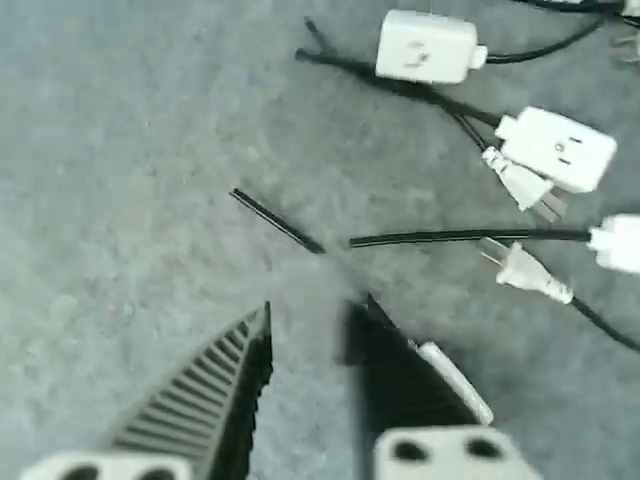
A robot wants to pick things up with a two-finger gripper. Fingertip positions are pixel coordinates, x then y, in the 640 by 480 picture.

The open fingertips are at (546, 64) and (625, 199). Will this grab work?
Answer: No

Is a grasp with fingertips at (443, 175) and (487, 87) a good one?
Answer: No

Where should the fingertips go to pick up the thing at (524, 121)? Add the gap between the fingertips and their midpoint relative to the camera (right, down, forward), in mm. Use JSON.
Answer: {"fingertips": [[522, 194], [567, 104]], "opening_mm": 53, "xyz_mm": [123, -50, 245]}

